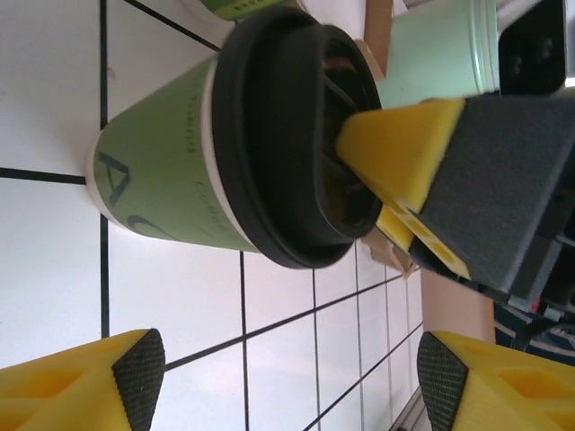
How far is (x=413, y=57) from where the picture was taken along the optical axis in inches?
14.41

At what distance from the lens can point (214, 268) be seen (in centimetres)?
23.0

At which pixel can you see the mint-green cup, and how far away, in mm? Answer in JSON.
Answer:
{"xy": [440, 49], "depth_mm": 352}

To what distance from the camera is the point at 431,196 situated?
10.0cm

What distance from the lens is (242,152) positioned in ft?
0.302

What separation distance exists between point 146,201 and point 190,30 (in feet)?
0.477

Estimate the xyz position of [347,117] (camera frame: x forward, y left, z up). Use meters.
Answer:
(0.125, -0.022, 0.035)

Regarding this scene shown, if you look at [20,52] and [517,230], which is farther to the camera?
[20,52]

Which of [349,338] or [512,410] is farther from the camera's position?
[349,338]

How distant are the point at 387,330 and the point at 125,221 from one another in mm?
427

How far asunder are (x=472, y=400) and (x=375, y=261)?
405mm

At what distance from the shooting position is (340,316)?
1.230ft

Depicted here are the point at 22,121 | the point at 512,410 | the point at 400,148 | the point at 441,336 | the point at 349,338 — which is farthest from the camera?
the point at 349,338

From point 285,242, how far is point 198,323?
0.138 meters

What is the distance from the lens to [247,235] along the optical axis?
105mm

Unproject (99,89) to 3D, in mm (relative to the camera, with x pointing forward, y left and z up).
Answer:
(173, 92, 63)

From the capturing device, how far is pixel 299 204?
95 millimetres

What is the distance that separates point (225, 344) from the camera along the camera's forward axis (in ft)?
0.770
